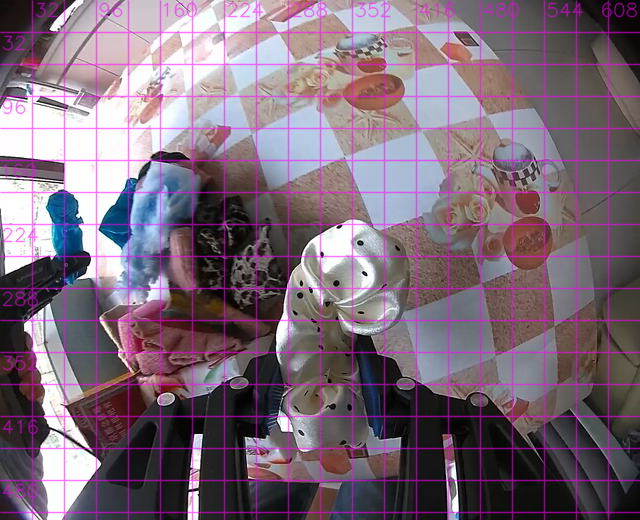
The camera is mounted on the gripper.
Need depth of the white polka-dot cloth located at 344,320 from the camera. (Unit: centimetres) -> 9.2
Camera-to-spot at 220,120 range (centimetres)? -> 22.0
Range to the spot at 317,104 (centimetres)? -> 19.8
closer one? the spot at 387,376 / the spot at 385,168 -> spot at 387,376
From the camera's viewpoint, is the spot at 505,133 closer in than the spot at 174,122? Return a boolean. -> True
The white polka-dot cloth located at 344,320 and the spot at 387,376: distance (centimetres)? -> 2.7
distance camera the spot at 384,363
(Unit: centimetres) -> 8.9
